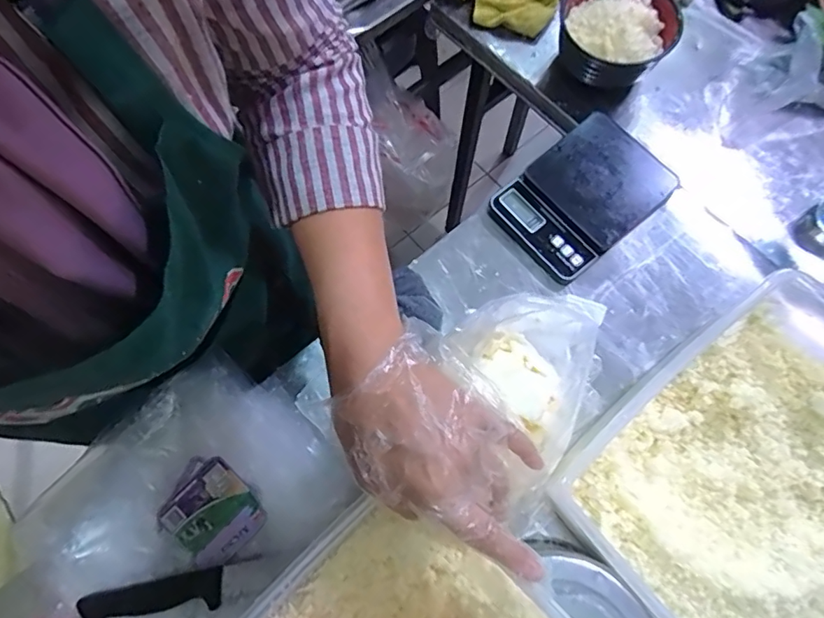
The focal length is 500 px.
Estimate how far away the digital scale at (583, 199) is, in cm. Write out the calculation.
Opposite edges: (521, 246), (642, 145)
Physical span ≈ 18.0 cm
Apparent span = √((642 − 521)² + (246 − 145)²) = 158 px
Distance from the camera = focal length × physical span / apparent span = 500 × 18.0 / 158 = 57.0 cm
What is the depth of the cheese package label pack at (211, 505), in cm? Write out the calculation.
Opposite edges: (189, 460), (256, 533)
Physical span ≈ 9.3 cm
Apparent span = √((256 − 189)² + (533 − 460)²) = 99 px
Distance from the camera = focal length × physical span / apparent span = 500 × 9.3 / 99 = 47.0 cm
